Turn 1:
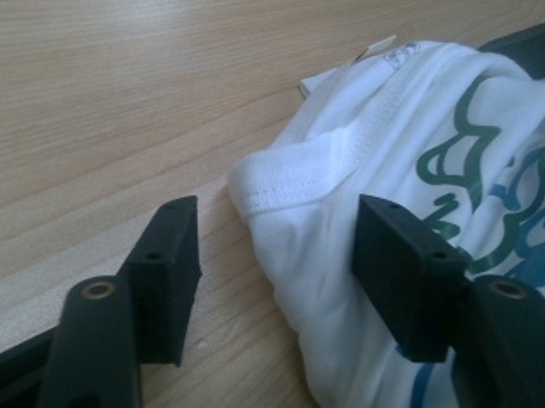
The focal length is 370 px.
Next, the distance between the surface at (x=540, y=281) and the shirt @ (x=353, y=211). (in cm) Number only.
4.1
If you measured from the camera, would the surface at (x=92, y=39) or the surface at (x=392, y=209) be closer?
surface at (x=392, y=209)
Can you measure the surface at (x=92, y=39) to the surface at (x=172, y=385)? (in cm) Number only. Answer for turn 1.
13.2
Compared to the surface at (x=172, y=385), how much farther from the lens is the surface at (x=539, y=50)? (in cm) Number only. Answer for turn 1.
7.3
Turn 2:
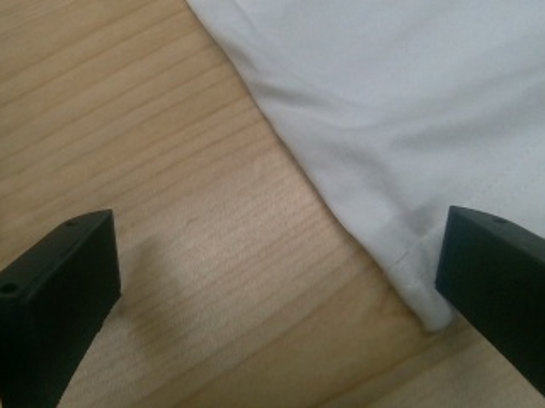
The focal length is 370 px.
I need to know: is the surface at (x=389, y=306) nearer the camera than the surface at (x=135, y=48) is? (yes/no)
yes
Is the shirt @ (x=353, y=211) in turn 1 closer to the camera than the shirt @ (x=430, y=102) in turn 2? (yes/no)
yes
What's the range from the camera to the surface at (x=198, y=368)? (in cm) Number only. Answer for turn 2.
9.7
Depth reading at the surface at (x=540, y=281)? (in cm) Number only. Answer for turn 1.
8.2
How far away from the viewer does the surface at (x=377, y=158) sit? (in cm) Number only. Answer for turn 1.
10.3
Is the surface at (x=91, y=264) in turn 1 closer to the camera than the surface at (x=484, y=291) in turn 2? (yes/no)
no
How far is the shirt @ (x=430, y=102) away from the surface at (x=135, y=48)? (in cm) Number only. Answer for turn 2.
10.2
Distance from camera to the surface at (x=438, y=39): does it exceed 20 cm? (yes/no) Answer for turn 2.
no
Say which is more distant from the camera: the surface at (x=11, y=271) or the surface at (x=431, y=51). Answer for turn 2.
surface at (x=431, y=51)
